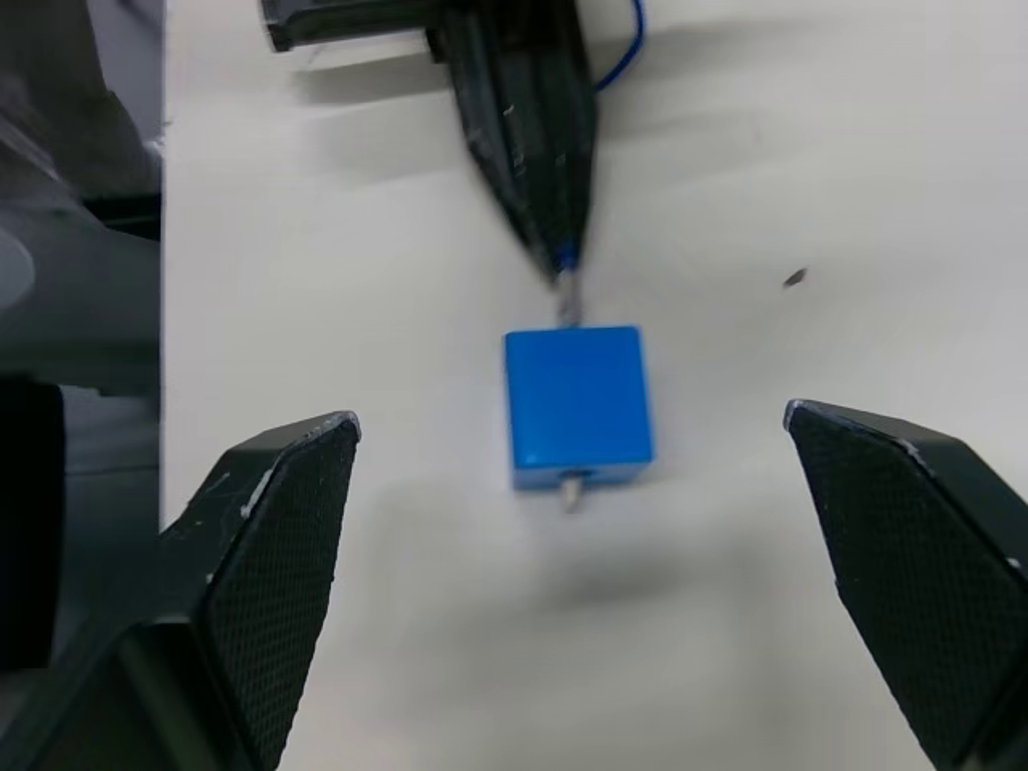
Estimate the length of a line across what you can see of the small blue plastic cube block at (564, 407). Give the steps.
Actual size ≈ 2.7 cm
Opposite edges: (510, 412), (646, 401)
Size in pixels = √((646 − 510)² + (412 − 401)²) = 136 px
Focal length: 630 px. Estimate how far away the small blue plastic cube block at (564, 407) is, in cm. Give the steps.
Distance = focal length × actual size ÷ size in pixels = 630 × 2.7 ÷ 136 = 12.5 cm
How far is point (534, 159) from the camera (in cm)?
14.9
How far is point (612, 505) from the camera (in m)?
0.140
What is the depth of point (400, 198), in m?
0.171
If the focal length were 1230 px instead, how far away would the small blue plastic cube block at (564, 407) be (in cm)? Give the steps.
Distance = focal length × actual size ÷ size in pixels = 1230 × 2.7 ÷ 136 = 24.4 cm
